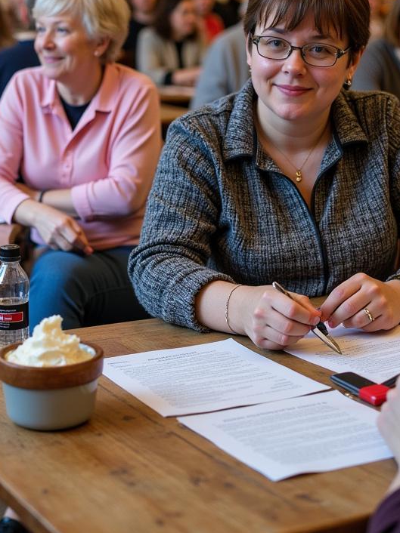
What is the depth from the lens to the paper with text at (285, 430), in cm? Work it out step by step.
Edges: (180, 418), (391, 457)
Physical size parallel to the image plane: about 26.9 cm
Apparent size = sqrt((391 - 180)^2 + (457 - 418)^2) = 215 px
Focal length: about 1040 px
Distance = focal length * physical size / apparent size = 1040 * 26.9 / 215 = 130.1 cm
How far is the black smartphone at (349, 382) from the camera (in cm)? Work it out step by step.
Edges: (329, 378), (373, 385)
Physical size parallel to the image plane: about 6.3 cm
Apparent size = sqrt((373 - 329)^2 + (385 - 378)^2) = 45 px
Distance = focal length * physical size / apparent size = 1040 * 6.3 / 45 = 145.6 cm
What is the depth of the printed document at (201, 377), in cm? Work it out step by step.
Edges: (103, 368), (328, 388)
Physical size parallel to the image plane: about 33.0 cm
Apparent size = sqrt((328 - 103)^2 + (388 - 368)^2) = 226 px
Distance = focal length * physical size / apparent size = 1040 * 33.0 / 226 = 151.9 cm
